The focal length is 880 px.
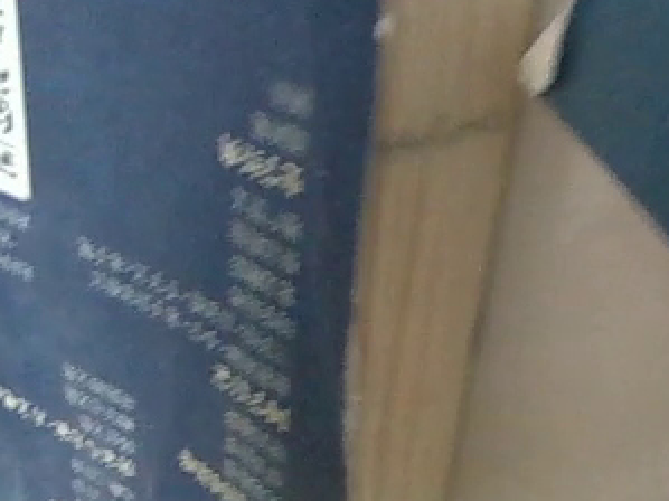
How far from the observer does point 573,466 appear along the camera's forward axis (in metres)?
0.080

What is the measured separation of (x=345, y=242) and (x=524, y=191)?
0.017 metres

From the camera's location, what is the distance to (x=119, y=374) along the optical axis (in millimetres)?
100

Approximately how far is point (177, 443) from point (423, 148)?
4.6 cm

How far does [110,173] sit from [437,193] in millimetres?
35

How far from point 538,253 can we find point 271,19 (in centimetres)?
3.0

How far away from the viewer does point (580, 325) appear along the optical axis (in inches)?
3.01

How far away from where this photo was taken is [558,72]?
69mm

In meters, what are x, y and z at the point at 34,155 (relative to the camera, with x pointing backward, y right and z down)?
(-0.099, -0.031, -0.010)

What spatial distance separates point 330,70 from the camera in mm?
69

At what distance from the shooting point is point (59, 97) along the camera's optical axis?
93 millimetres

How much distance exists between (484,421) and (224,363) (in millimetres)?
26

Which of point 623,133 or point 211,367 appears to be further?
point 211,367

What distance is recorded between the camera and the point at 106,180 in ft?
0.301

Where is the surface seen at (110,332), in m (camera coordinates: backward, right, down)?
(-0.099, -0.024, 0.009)

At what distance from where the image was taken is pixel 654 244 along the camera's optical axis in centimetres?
7.0

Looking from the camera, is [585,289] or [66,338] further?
[66,338]

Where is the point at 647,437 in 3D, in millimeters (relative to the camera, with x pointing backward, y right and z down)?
(-75, 28, 17)

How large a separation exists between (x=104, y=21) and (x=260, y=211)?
2.4 cm

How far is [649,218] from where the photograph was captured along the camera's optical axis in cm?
6.7

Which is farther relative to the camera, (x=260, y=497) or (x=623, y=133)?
(x=260, y=497)
